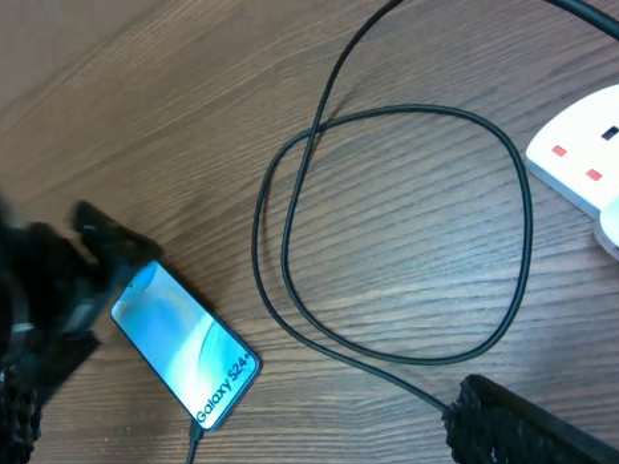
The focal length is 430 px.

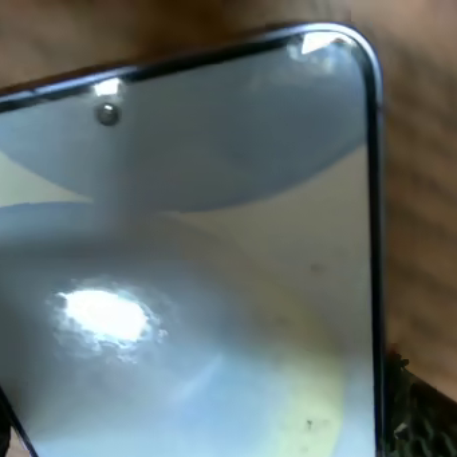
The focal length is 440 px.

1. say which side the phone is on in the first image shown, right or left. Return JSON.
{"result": "left"}
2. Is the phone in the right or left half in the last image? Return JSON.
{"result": "left"}
